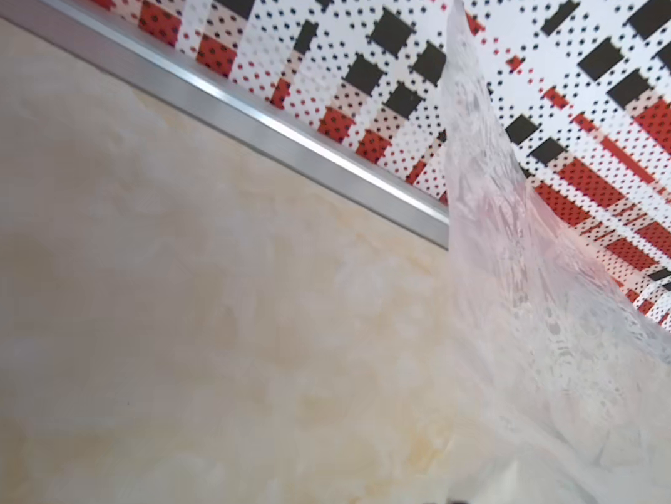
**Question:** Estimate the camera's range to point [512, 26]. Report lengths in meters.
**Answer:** 0.237

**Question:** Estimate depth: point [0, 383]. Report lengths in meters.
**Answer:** 0.170

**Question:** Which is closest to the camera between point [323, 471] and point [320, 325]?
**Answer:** point [323, 471]

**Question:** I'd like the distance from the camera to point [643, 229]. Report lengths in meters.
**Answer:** 0.339

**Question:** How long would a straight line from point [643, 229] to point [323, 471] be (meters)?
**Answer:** 0.343

